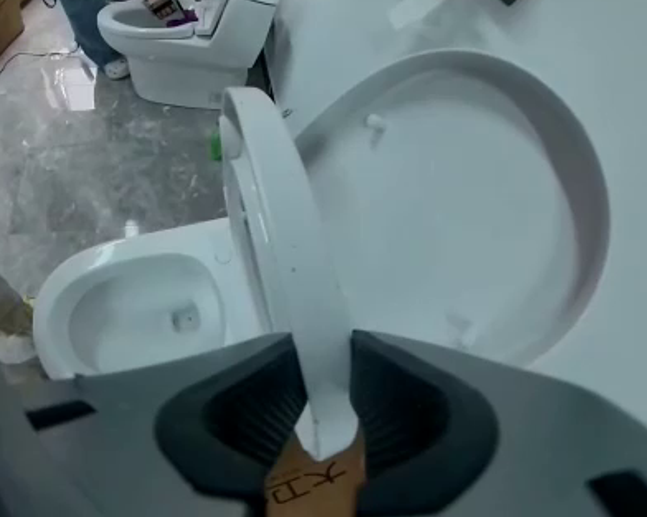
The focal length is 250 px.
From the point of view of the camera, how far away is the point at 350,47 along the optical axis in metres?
0.527

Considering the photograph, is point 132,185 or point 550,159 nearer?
point 550,159

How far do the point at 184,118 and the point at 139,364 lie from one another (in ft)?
3.370

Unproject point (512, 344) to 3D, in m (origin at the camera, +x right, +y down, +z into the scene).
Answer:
(0.160, 0.081, 0.184)

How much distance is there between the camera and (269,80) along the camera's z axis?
3.716 feet

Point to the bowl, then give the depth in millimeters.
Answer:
(134, 304), 575 millimeters

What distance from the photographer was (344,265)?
1.151ft

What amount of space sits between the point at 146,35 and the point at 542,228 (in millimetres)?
1188

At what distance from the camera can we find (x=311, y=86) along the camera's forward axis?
2.476ft

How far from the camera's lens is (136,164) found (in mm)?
830

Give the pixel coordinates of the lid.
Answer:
[479, 205]

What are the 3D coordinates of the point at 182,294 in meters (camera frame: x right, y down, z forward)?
(-0.377, 0.108, 0.631)

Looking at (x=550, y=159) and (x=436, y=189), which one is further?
(x=436, y=189)

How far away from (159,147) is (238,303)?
2.826 ft

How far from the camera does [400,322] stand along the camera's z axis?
0.292 m

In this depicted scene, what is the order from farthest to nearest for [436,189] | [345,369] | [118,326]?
[118,326] → [436,189] → [345,369]

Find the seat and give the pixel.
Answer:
[273, 222]

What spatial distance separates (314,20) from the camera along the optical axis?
64.7 centimetres

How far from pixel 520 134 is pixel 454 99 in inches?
2.77

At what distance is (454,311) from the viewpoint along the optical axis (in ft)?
0.777
